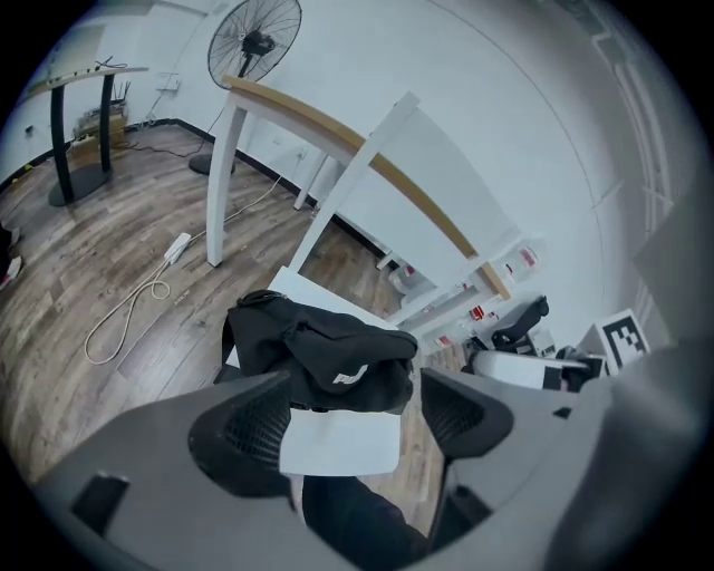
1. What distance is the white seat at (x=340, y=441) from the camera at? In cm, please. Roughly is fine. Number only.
26
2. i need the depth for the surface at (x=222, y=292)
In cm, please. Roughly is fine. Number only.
66
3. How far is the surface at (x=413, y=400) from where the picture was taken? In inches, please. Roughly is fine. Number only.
40
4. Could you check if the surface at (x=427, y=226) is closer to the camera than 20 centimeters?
nope
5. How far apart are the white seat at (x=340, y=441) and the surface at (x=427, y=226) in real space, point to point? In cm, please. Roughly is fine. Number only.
46
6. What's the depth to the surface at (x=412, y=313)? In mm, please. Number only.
486
